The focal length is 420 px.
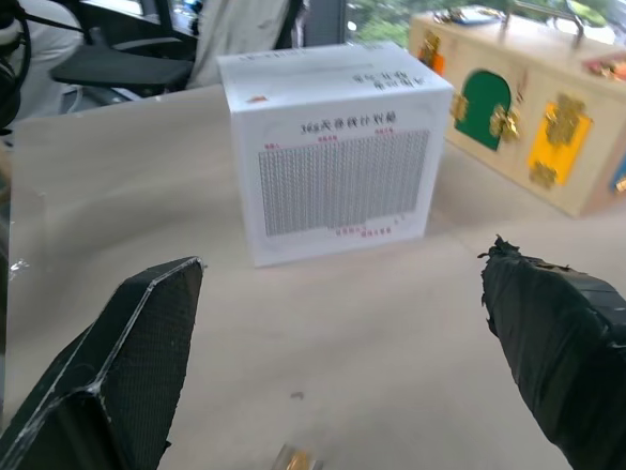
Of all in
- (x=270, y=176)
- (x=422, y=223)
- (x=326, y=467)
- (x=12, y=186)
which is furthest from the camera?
(x=12, y=186)

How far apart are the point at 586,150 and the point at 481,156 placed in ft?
0.387

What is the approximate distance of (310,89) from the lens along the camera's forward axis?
0.998 feet

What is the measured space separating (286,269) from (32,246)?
235 millimetres

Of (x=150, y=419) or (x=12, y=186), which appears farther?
(x=12, y=186)

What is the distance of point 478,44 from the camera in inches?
17.70

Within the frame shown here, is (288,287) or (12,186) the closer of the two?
(288,287)

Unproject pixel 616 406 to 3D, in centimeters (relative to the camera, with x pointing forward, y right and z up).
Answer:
(6.3, 4.5, -2.5)

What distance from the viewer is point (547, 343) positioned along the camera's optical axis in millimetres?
77

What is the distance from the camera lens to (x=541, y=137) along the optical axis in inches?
16.22

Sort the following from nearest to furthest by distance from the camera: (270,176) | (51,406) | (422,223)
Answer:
(51,406)
(270,176)
(422,223)

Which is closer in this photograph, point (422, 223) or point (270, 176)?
point (270, 176)

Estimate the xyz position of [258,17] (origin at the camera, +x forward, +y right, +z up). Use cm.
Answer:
(96.2, -12.5, 49.9)

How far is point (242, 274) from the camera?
352 millimetres

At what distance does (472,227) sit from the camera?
39.7cm

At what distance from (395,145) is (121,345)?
28.9cm

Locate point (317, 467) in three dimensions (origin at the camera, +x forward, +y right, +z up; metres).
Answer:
(0.233, 0.002, -0.130)

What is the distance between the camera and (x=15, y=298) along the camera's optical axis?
12.87 inches

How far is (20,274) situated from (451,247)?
0.372 meters

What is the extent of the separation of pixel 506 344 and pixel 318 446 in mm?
185

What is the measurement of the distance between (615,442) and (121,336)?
0.076m

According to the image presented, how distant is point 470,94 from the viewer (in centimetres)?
47.3

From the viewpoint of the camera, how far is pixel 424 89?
306 millimetres
